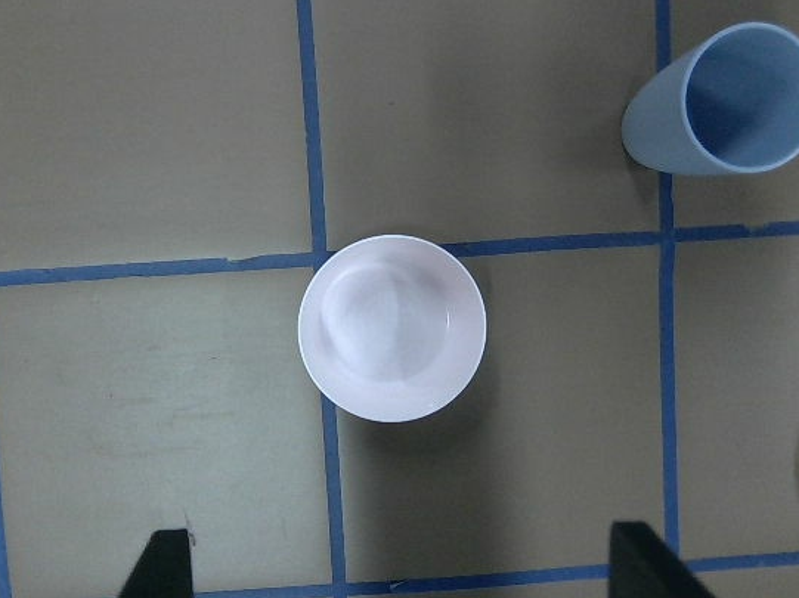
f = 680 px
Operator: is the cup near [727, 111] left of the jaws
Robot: no
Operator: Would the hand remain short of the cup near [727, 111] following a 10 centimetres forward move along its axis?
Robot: yes
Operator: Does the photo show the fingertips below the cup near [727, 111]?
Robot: yes
